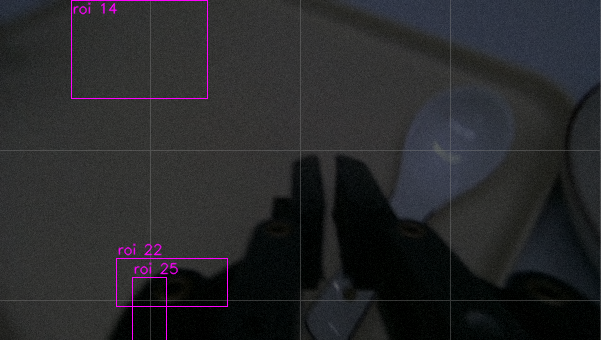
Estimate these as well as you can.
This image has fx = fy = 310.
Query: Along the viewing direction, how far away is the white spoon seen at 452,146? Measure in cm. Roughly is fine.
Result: 15cm
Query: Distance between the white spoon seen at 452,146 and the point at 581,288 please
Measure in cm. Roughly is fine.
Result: 7cm
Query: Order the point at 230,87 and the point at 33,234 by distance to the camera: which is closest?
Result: the point at 33,234
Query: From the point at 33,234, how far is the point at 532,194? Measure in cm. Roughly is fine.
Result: 24cm
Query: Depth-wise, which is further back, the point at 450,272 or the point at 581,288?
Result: the point at 581,288
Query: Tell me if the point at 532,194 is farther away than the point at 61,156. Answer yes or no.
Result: no
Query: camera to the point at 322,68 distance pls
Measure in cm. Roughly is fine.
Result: 20cm
